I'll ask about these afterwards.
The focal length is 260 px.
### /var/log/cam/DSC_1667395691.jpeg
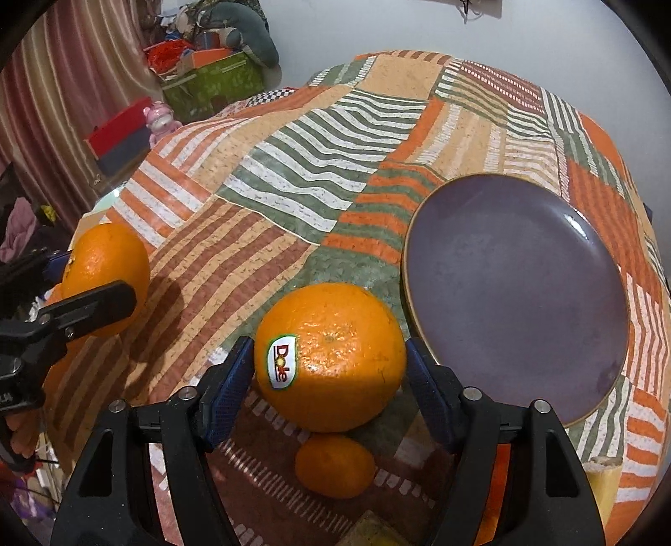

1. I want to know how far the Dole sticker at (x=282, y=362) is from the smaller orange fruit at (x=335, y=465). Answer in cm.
4.7
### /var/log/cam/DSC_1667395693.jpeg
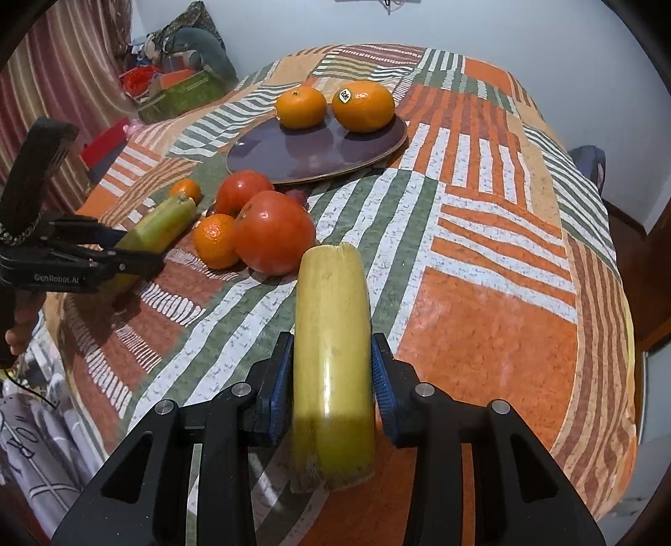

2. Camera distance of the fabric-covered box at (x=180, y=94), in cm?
102.2
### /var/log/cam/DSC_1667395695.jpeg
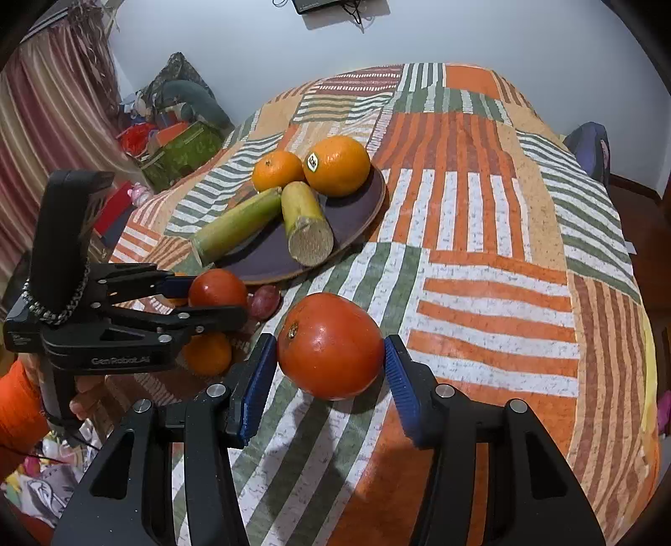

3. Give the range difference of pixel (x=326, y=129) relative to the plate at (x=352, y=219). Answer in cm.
19.0
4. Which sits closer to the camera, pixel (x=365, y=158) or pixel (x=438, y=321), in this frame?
pixel (x=438, y=321)
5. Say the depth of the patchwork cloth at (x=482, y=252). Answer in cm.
16.7
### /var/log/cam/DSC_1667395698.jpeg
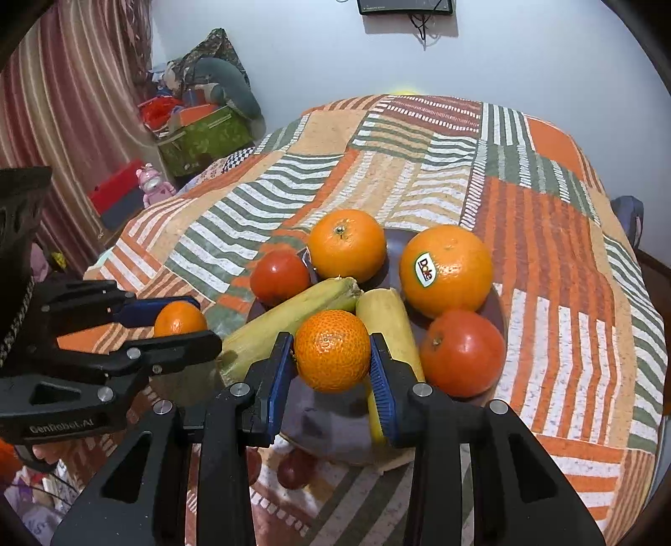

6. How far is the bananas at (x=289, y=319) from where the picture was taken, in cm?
16.1
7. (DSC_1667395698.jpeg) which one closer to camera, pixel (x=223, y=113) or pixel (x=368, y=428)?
pixel (x=368, y=428)
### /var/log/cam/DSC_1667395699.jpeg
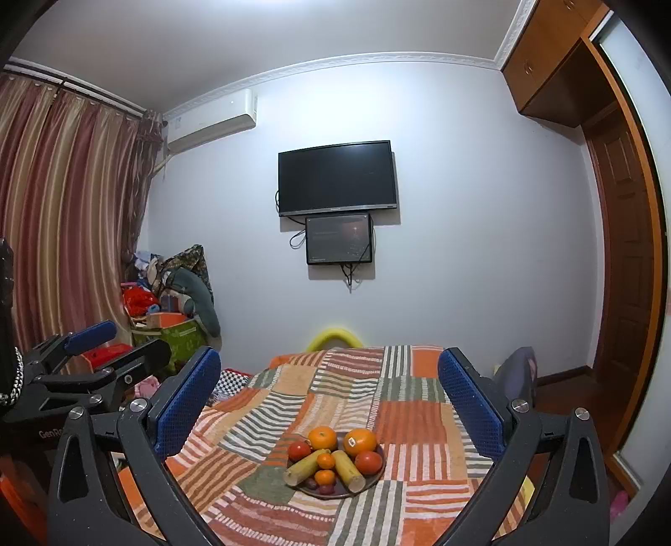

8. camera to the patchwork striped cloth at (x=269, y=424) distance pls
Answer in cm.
58.7
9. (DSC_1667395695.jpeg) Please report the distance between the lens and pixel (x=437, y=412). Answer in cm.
6.9
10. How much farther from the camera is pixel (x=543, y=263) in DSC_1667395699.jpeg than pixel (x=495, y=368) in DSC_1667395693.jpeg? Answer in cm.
119.8
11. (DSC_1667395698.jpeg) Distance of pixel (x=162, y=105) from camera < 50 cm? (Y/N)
N
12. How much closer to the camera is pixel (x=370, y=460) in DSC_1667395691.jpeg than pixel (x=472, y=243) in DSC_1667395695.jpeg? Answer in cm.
8.7
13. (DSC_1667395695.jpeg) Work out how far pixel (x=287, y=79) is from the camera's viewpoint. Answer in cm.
110.1
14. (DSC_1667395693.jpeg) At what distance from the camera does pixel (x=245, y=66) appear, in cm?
115.7
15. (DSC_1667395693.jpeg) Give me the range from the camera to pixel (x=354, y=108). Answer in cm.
21.7
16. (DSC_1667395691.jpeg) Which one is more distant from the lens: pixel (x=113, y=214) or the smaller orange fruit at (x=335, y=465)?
pixel (x=113, y=214)
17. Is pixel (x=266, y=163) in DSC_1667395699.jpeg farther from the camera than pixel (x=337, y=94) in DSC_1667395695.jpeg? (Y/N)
Y
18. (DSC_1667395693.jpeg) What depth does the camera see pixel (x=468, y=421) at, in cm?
6.1
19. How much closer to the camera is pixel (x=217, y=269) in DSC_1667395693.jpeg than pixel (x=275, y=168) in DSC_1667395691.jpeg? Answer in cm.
6.3
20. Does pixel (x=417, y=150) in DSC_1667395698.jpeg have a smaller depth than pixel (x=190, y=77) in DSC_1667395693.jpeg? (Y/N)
Y
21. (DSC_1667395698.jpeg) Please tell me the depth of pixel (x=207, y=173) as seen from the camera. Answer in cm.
92.4
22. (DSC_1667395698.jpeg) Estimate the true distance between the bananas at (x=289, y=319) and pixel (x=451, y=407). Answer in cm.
11.3
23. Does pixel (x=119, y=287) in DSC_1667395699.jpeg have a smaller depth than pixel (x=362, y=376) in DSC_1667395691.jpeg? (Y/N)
N
